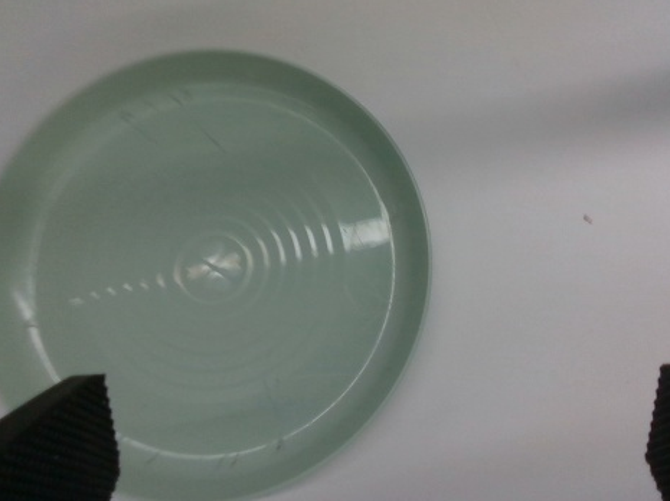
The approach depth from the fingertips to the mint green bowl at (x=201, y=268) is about fifteen centimetres.
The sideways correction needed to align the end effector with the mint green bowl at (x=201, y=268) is seven centimetres left.
